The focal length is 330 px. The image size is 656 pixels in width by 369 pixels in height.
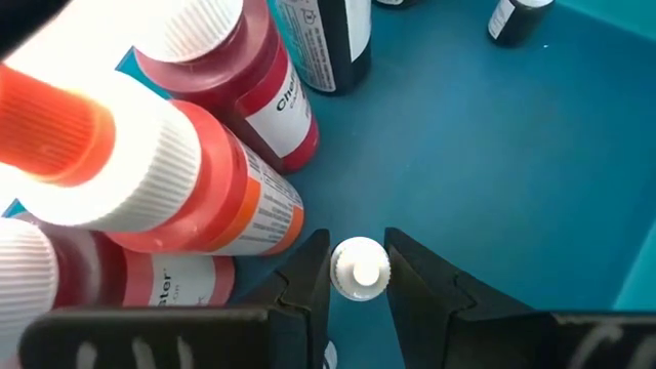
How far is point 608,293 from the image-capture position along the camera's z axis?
0.407 feet

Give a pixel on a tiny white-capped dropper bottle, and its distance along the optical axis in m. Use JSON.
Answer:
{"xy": [361, 271], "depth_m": 0.090}

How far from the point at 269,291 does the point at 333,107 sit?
10.5 centimetres

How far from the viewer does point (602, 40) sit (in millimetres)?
145

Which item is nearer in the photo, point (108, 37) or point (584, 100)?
point (584, 100)

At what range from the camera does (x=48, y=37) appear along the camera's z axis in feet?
0.59

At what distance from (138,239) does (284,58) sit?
6.1 centimetres

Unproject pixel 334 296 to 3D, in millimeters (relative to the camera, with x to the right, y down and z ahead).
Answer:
(2, 44, 135)

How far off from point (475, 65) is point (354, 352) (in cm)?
13.4

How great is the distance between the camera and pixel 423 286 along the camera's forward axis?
0.231 ft

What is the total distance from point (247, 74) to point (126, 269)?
52mm

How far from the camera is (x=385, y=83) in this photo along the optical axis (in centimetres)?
15.3

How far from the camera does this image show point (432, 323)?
67 millimetres

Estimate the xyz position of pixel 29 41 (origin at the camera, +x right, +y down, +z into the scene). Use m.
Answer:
(-0.166, -0.081, 0.182)

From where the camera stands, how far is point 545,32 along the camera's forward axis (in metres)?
0.15

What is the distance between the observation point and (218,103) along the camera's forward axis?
0.267ft

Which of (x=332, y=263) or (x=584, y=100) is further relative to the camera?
(x=584, y=100)

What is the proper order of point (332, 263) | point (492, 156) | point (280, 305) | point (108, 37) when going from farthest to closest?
point (108, 37)
point (492, 156)
point (332, 263)
point (280, 305)
